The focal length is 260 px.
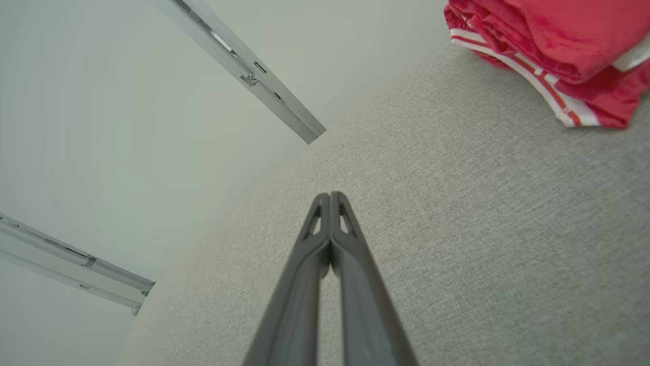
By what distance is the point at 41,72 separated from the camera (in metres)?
0.611

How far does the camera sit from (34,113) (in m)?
0.669

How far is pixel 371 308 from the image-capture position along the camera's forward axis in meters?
0.061

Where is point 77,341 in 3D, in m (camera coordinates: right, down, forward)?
(-0.979, 0.628, 0.973)

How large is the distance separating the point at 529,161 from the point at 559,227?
4.9 centimetres

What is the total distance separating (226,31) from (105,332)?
47.71 inches

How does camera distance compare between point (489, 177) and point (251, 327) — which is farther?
point (251, 327)

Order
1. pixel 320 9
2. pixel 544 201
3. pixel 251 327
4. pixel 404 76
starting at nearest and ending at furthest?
pixel 544 201, pixel 251 327, pixel 404 76, pixel 320 9

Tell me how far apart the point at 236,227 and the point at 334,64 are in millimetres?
462

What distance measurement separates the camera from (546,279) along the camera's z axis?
13.2cm

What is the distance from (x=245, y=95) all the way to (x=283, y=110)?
108 millimetres

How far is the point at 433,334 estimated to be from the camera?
152 millimetres

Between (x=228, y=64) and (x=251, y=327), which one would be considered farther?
(x=228, y=64)

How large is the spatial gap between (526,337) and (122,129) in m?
0.931

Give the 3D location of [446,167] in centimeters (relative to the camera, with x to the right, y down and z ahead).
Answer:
(9.7, -1.3, 21.0)

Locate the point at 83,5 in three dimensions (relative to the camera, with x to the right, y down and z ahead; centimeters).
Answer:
(-54.0, -39.7, 53.8)

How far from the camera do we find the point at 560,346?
11.6cm

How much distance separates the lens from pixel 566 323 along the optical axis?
119 millimetres

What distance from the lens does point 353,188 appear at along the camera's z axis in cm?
27.4

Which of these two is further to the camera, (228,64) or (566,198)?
(228,64)

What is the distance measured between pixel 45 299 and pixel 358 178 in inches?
51.16

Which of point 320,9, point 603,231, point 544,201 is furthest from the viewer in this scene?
point 320,9

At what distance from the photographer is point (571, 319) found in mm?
118
